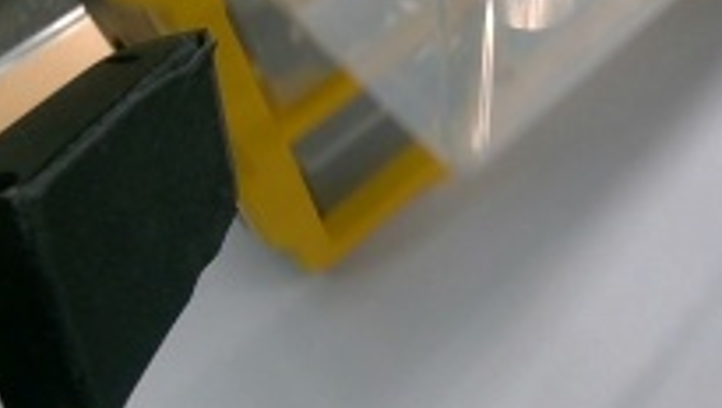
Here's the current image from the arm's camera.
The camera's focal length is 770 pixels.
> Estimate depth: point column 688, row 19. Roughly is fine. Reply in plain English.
I'd say 426 millimeters.
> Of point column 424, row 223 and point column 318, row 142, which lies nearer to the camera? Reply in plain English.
Point column 318, row 142.
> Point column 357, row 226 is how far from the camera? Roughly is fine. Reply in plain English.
The camera is 373 millimeters from point column 357, row 226.
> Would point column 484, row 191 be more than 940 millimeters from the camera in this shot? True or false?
false
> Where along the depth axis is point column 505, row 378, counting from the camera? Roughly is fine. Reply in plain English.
Roughly 353 millimeters from the viewpoint.
